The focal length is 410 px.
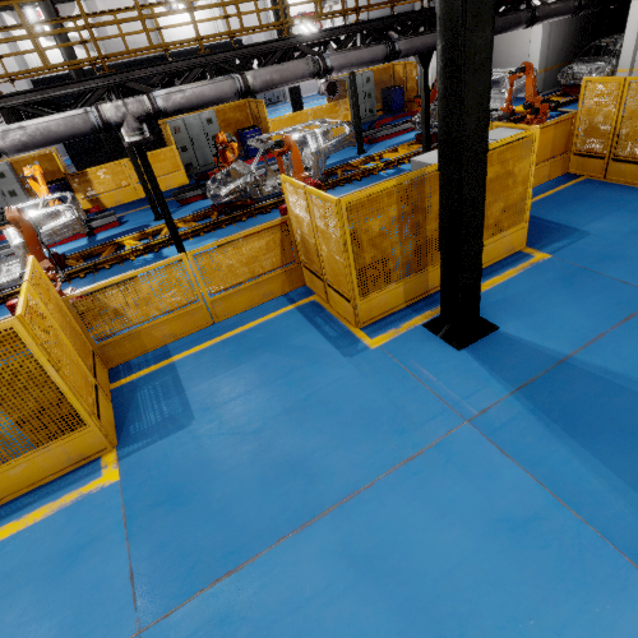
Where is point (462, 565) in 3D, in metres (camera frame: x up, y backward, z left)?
(-2.26, -3.73, -1.32)

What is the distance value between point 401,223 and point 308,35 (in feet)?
20.7

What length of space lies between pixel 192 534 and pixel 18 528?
7.36ft

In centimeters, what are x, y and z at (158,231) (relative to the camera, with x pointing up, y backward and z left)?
(262, -1235, 478)

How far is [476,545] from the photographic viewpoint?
12.6 ft

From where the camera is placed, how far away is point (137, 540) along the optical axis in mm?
4556

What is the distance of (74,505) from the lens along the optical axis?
5.08m

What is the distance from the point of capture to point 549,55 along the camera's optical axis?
17.9 metres

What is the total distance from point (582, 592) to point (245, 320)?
19.9ft

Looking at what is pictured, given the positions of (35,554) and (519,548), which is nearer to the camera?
(519,548)

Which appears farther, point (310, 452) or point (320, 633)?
point (310, 452)

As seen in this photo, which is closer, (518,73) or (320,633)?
(320,633)

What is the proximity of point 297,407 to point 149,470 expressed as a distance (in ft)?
6.67

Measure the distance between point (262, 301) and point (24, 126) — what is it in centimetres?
536

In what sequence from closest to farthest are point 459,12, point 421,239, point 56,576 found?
1. point 459,12
2. point 56,576
3. point 421,239

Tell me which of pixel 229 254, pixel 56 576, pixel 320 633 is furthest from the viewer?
pixel 229 254

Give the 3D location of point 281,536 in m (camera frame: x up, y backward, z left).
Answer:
(-2.26, -4.28, 0.39)

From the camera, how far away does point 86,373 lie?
5995 mm

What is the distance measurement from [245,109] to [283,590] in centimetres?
1917

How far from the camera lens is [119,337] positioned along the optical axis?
7.12 meters

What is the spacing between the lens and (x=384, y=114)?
2159cm

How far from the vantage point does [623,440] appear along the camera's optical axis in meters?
4.39

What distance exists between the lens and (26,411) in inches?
195
